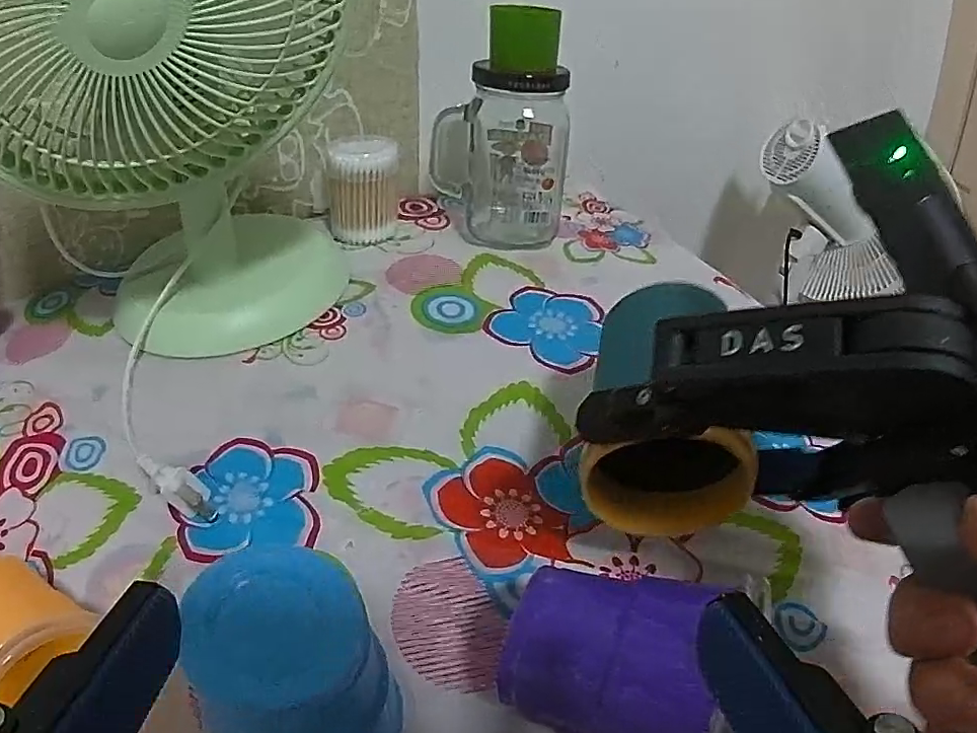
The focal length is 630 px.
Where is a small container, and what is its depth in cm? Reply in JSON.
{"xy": [362, 165], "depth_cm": 44.2}
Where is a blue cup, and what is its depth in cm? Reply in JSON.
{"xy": [283, 659], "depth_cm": 14.7}
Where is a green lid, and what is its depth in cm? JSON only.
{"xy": [525, 37], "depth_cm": 37.8}
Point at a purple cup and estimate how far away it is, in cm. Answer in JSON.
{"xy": [598, 659], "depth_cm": 17.3}
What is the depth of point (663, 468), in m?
0.229
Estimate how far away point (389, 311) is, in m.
0.408
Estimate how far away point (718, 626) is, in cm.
10.1
